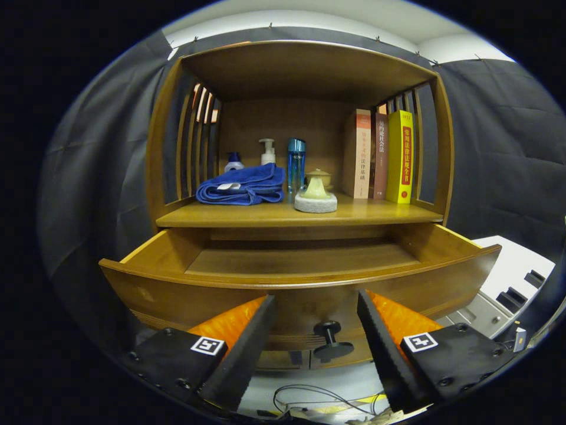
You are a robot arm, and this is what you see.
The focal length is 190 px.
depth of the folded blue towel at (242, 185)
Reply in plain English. The folded blue towel at (242, 185) appears at a camera distance of 411 mm.
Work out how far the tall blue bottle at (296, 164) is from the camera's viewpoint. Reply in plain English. The camera is separated from the tall blue bottle at (296, 164) by 581 mm.
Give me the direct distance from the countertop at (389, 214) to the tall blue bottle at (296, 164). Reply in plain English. The countertop at (389, 214) and the tall blue bottle at (296, 164) sit about 354 mm from each other.
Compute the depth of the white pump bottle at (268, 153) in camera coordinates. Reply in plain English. The distance between the lens and the white pump bottle at (268, 153) is 593 mm.
